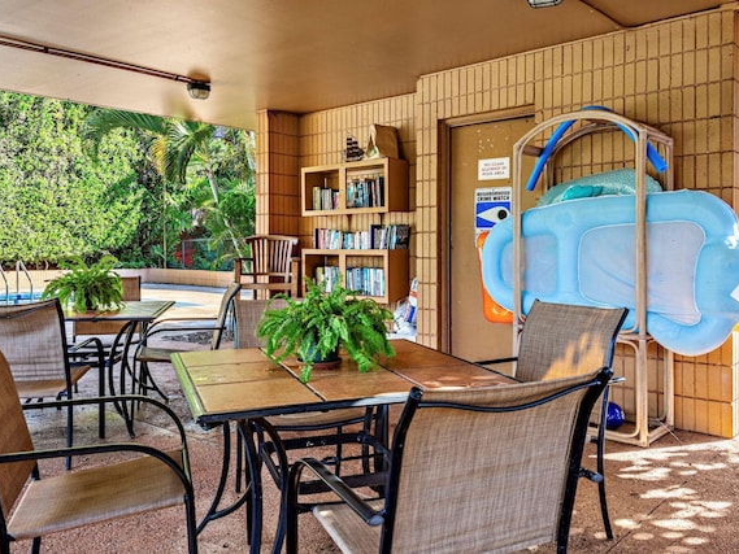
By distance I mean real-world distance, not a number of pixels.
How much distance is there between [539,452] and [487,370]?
0.84 m

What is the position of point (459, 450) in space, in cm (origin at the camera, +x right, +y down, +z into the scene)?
(19, 36, 131)

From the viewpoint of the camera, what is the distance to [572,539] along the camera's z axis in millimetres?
2431

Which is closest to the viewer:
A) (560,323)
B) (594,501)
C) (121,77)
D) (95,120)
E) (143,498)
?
(143,498)

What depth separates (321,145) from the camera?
6.80 m

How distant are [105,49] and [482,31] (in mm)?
2777

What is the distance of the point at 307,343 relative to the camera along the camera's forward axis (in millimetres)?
2131

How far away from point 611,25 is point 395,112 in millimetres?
2395

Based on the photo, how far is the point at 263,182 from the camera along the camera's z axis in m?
6.83

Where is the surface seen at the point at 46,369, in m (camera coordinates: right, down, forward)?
(-1.68, 0.48, 3.30)

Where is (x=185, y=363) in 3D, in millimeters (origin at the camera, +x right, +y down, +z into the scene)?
(-654, 308, 2249)

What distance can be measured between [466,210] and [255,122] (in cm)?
319

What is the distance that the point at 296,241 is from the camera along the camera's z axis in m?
6.74

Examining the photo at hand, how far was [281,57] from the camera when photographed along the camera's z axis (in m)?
4.89

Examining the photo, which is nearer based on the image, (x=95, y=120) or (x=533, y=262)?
(x=533, y=262)

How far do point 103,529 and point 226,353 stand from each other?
87 centimetres

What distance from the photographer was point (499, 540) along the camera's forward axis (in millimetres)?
1419

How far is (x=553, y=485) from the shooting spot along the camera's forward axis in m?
1.47

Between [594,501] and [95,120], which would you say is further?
[95,120]

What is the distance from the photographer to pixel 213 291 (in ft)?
51.3

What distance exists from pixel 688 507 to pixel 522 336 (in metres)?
1.14

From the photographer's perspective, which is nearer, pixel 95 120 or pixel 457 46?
pixel 457 46

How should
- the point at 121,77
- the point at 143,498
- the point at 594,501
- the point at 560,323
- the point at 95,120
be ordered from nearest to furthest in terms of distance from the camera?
the point at 143,498 < the point at 560,323 < the point at 594,501 < the point at 121,77 < the point at 95,120
